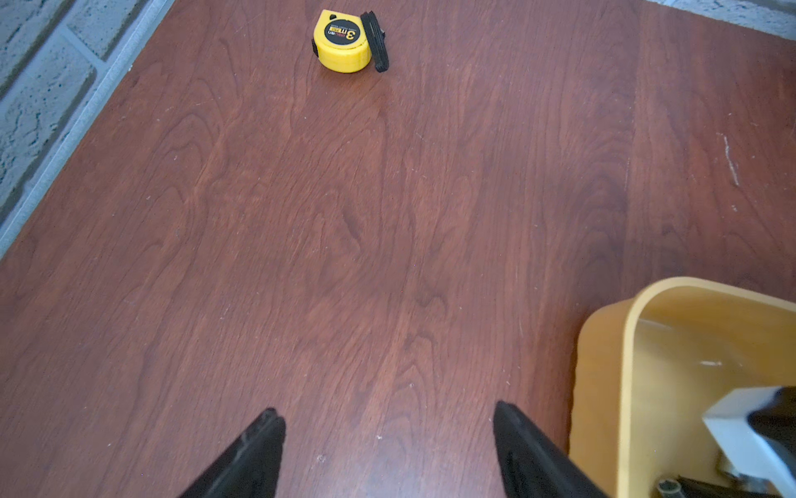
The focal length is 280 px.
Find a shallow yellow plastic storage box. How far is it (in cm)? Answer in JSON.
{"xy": [700, 338], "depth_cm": 23.6}
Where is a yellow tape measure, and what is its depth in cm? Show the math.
Location: (346, 37)
Opposite edges: (312, 41), (383, 41)
Size in the image = 383 - 312 = 71 px
Actual size ~ 7.0 cm
Depth = focal length * actual size / size in the image = 280 * 7.0 / 71 = 27.6 cm
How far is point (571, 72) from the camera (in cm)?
30.9
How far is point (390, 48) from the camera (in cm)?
30.8
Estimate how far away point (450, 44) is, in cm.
31.2
